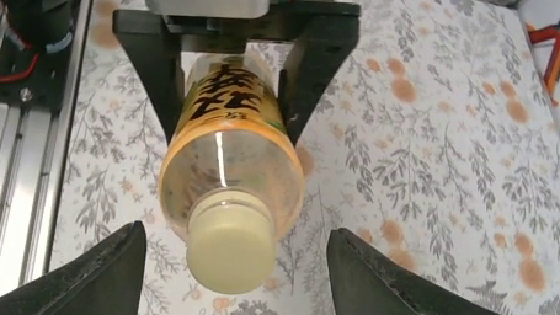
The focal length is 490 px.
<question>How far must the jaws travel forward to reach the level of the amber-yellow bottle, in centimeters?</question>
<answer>about 3.8 centimetres</answer>
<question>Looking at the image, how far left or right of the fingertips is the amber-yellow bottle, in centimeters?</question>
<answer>0.2 centimetres left</answer>
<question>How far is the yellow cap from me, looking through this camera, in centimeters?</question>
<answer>about 15.7 centimetres</answer>
